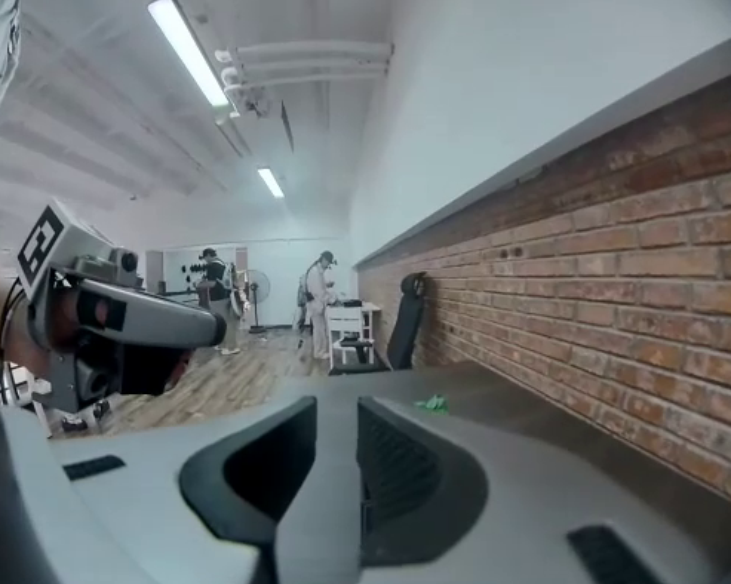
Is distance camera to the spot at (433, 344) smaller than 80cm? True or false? false
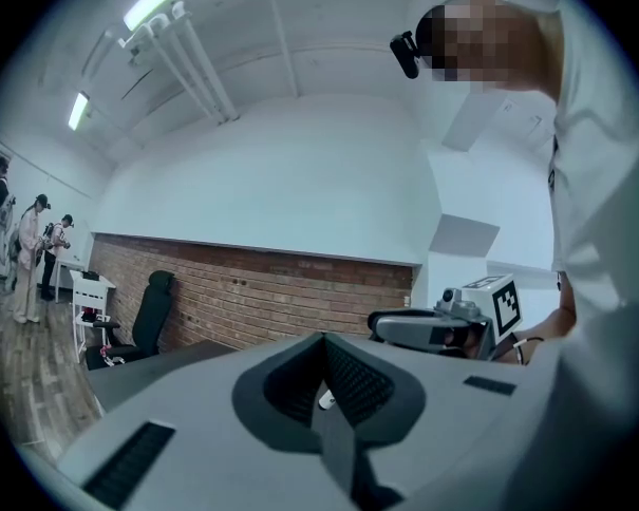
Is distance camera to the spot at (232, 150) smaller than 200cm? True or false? true
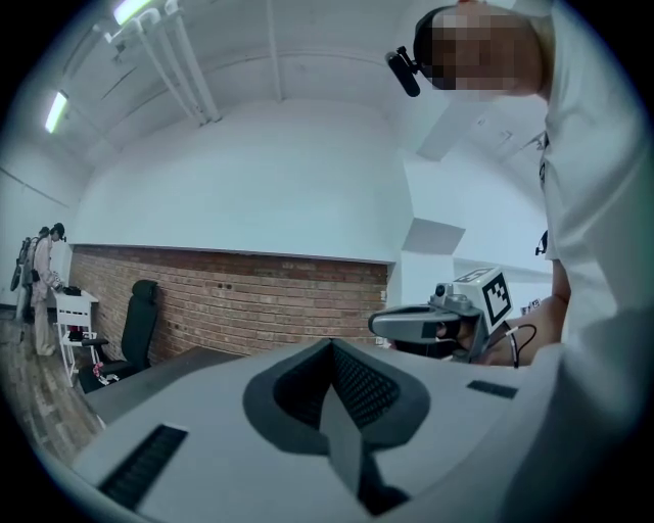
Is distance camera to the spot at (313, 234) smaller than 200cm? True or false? true
